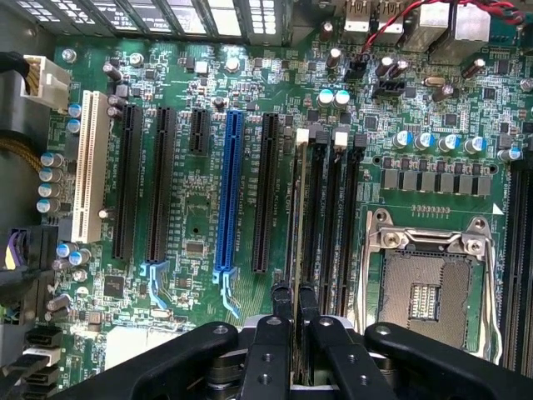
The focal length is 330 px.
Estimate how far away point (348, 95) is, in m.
0.181
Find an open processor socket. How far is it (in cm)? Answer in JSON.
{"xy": [429, 287], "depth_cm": 18.5}
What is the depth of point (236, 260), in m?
0.193
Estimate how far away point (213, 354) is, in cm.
9.5
